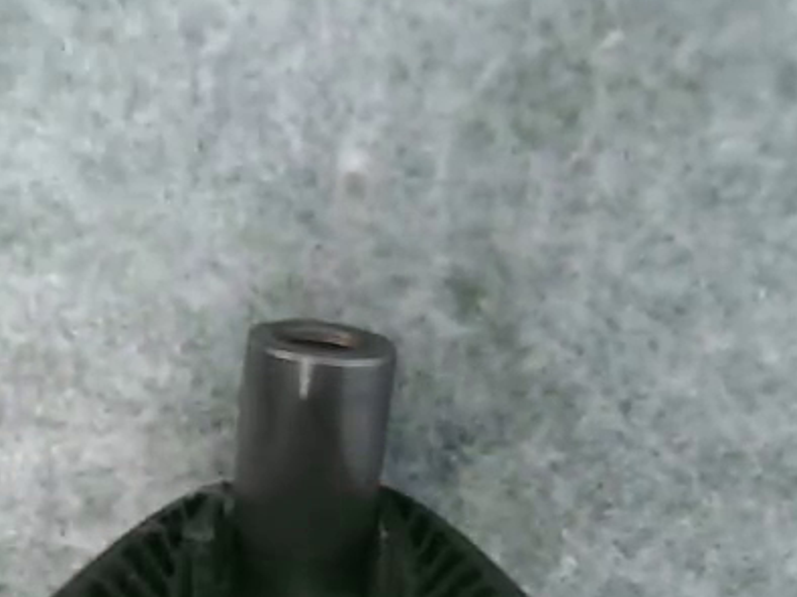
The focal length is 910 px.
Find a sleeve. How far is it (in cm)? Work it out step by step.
Position in the image: (314, 430)
Edge pixels: (236, 465), (378, 483)
Apparent size = √((378 − 236)² + (483 − 465)²) = 143 px
Actual size ≈ 1.8 cm
Depth = focal length × actual size ÷ apparent size = 910 × 1.8 ÷ 143 = 11.5 cm
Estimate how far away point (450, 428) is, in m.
0.127
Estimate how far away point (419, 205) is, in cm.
12.2
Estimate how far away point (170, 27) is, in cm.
11.7
